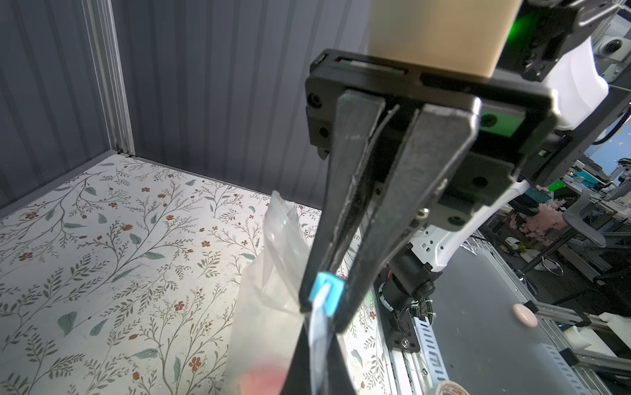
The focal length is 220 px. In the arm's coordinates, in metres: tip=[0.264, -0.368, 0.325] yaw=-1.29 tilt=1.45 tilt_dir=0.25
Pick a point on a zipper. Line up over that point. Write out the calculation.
Zipper: at (319, 341)
Spot straight below the gripper: (313, 325)
Error right in the picture ≈ -0.004 m
Error up in the picture ≈ -0.015 m
Picture right, in the arm's axes = (cos(yaw), sin(yaw)) = (cos(-1.29), sin(-1.29)) = (0.277, -0.961)
Picture up, in the arm's axes = (-sin(yaw), cos(yaw)) = (0.961, 0.277)
Move = error right × picture right + error up × picture up = -0.004 × (0.277, -0.961) + (-0.015) × (0.961, 0.277) = (-0.016, 0.000) m
Goal = tip + move = (0.264, -0.368) + (-0.016, 0.000) = (0.248, -0.368) m
Length of the move = √((-0.016)² + 0.000²) = 0.016 m
Lined up before the move (within 0.02 m)? 0.016 < 0.02, so yes
